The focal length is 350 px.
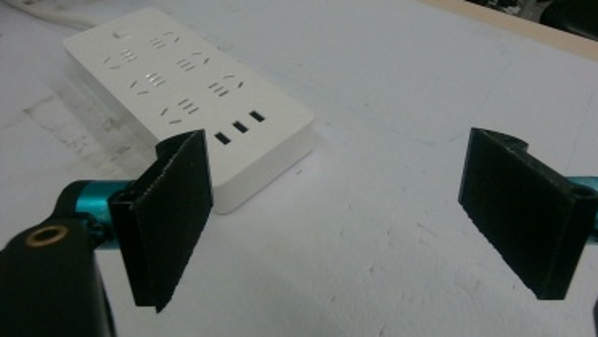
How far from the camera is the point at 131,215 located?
72mm

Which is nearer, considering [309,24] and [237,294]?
[237,294]

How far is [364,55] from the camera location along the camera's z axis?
320 mm

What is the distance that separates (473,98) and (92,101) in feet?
1.01

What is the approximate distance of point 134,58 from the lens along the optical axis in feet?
0.90

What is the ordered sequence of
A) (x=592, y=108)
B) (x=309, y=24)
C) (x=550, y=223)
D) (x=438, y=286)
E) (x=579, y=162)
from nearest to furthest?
(x=550, y=223) < (x=438, y=286) < (x=579, y=162) < (x=592, y=108) < (x=309, y=24)

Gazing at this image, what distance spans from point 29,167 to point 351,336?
23.8 centimetres

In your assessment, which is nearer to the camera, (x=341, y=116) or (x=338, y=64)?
(x=341, y=116)

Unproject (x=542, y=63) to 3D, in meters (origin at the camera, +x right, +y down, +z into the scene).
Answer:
(0.219, -0.095, 0.307)

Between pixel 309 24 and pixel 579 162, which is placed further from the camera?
pixel 309 24

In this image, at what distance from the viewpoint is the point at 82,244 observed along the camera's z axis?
0.218 ft

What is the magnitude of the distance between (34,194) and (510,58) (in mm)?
392

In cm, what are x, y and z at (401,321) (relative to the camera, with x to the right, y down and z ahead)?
(5.1, 7.7, 17.2)

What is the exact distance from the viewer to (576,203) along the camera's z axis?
7.0cm

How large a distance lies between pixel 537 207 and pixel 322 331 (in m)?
0.12

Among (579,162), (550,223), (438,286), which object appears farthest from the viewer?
(579,162)

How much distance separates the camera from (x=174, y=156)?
3.59 inches

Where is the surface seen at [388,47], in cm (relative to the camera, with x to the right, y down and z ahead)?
(8.5, -11.5, 32.9)

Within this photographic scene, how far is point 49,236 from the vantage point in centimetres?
6.9

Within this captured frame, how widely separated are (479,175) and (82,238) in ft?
0.33

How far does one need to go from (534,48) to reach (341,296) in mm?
303

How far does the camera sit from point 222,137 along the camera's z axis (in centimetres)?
21.6

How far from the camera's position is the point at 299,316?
0.575ft
